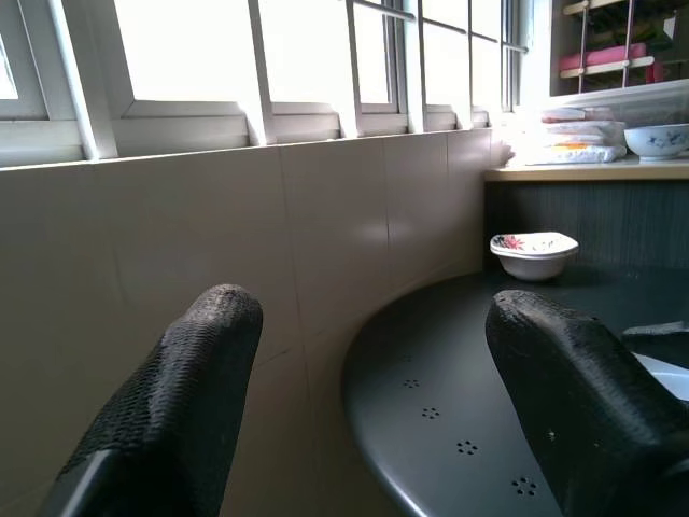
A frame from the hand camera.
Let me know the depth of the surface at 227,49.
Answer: 19.4 inches
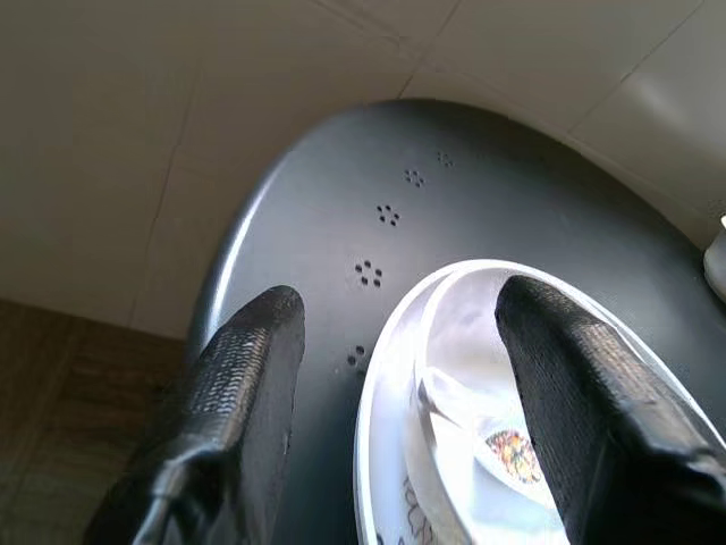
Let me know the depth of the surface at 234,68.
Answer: 17.2 inches
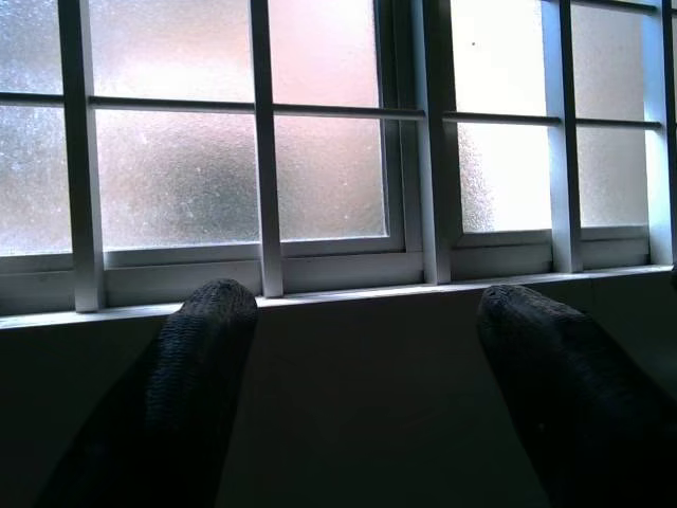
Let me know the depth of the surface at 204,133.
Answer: 17.6 inches
